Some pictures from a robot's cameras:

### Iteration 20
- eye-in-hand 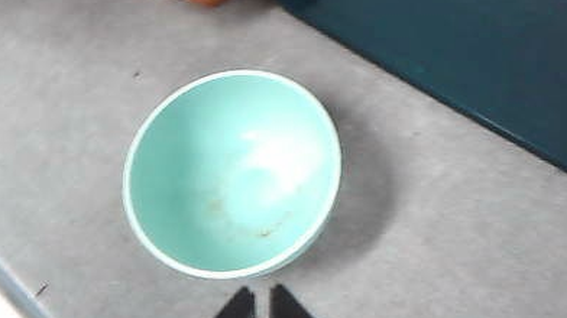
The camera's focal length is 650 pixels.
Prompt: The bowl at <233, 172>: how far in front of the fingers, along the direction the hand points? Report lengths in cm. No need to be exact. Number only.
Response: 27


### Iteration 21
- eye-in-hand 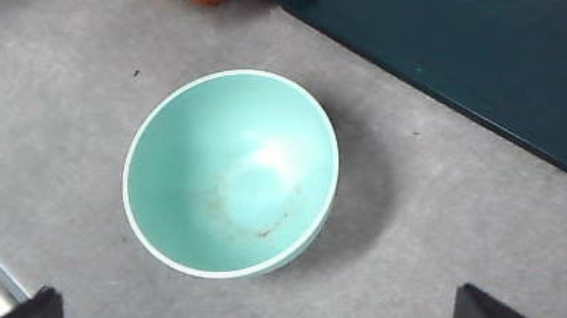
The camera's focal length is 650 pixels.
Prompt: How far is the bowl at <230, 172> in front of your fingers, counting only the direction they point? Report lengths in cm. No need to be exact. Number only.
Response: 27

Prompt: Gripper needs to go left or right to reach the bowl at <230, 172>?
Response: left

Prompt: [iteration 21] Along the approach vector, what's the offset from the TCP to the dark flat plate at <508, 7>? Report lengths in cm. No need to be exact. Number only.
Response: 30


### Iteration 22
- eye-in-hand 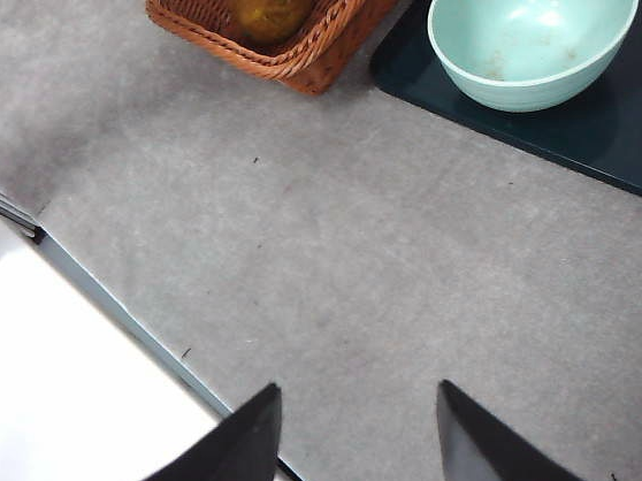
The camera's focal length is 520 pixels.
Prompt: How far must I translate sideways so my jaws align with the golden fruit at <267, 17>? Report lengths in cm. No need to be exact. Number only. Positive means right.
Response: -7

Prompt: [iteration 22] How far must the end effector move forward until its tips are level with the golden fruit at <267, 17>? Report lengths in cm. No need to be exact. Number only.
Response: 35

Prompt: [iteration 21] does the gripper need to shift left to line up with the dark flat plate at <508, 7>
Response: No.

